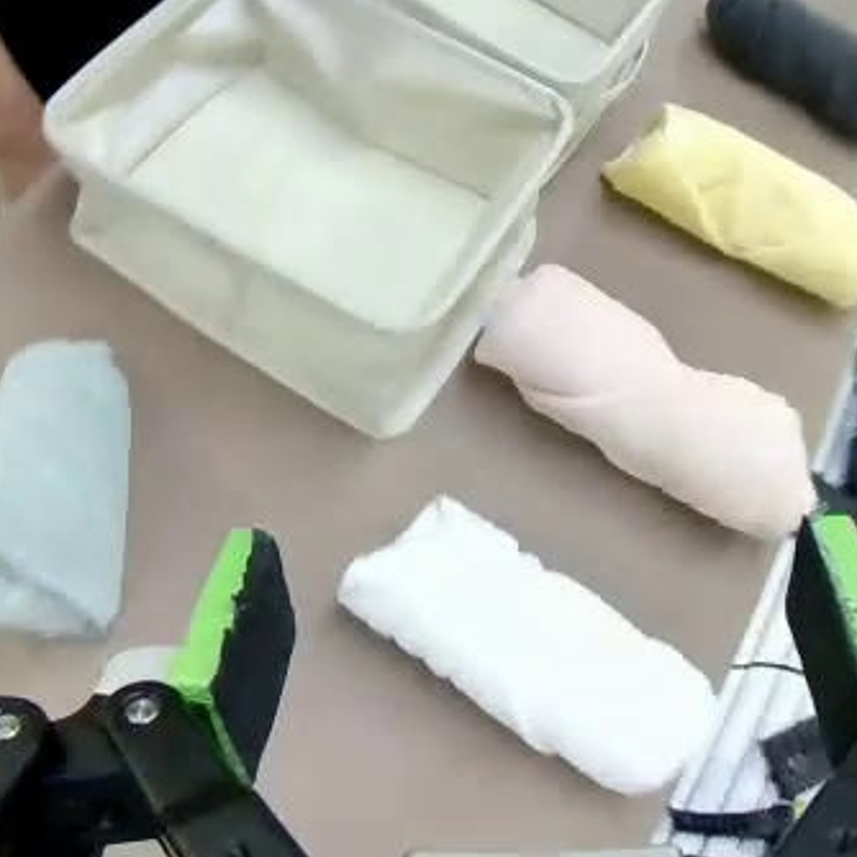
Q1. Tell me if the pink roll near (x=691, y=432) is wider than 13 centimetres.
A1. no

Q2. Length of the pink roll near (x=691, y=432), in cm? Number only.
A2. 24.2

